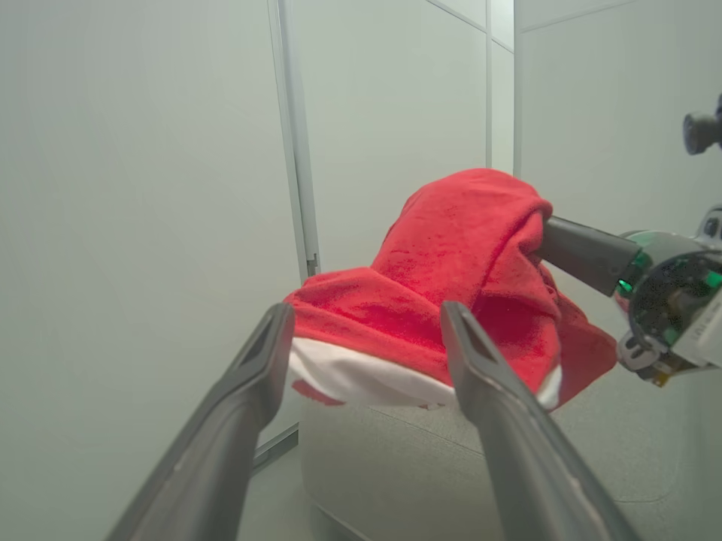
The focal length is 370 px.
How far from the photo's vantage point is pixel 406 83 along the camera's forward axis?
3.264 ft

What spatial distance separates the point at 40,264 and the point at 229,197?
30.7 cm

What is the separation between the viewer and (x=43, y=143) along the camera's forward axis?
485 mm

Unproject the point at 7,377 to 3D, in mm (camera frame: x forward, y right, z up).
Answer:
(492, -480, -146)

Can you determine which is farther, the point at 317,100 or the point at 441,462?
the point at 317,100

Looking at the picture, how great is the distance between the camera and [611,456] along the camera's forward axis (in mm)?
370

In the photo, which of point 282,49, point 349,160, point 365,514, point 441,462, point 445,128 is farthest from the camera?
point 445,128

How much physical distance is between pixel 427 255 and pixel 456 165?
3.820 feet

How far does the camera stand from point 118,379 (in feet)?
1.97

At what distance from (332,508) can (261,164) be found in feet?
2.09

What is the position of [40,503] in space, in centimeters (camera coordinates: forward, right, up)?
(53.7, -47.7, -34.8)

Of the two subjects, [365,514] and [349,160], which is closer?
[365,514]

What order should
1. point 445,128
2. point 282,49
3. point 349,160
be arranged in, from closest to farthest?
point 282,49 < point 349,160 < point 445,128

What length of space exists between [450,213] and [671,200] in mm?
1247

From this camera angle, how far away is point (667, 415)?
41.3 cm

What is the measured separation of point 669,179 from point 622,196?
0.13 meters

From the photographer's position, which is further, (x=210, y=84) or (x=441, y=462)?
(x=210, y=84)

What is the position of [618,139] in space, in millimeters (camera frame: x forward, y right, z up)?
(1086, 798, 407)

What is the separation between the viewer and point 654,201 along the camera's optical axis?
106.9 centimetres

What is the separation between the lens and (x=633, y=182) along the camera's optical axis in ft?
3.59

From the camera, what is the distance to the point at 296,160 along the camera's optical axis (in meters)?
0.81

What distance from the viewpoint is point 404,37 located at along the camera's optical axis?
3.120ft

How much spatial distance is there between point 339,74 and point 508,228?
79.0 cm
